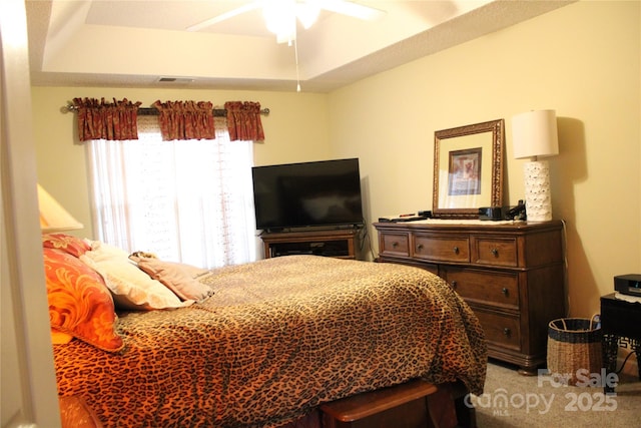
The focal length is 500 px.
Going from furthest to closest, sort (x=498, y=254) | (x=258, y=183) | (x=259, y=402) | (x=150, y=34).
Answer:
1. (x=258, y=183)
2. (x=150, y=34)
3. (x=498, y=254)
4. (x=259, y=402)

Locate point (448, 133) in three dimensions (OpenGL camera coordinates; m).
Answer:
(1.08, 0.68, -4.23)

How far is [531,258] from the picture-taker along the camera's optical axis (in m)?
3.15

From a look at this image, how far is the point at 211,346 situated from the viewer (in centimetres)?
178

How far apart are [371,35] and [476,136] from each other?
48.4 inches

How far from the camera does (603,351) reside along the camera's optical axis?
9.18 feet

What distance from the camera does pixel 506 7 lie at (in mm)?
3258

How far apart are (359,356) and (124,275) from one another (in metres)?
1.04

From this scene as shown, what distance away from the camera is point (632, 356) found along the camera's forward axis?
3.03 metres

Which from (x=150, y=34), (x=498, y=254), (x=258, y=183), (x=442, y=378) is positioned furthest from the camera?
(x=258, y=183)

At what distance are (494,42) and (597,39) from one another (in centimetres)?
82

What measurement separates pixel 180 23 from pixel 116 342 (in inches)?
135

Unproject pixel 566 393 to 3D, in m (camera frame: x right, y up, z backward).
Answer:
(1.39, -1.01, -2.82)

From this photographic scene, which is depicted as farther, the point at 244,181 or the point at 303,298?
the point at 244,181

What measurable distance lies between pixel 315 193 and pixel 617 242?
285cm

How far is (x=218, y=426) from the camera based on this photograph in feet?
5.79

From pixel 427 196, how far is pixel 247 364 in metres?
3.07

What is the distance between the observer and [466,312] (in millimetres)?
2451

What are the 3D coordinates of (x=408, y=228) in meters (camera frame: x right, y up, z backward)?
(0.70, -0.11, -3.97)

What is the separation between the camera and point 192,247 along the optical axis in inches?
201

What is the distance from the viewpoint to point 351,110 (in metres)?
5.48

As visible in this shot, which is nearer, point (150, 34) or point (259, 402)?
point (259, 402)

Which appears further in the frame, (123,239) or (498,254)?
(123,239)
